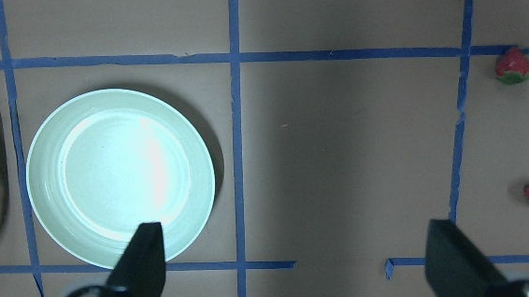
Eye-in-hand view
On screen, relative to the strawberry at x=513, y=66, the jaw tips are lower.
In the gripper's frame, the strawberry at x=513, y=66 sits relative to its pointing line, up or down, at 4 cm up.
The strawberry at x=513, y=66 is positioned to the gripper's right.
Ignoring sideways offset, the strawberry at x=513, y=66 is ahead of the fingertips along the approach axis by 29 cm.
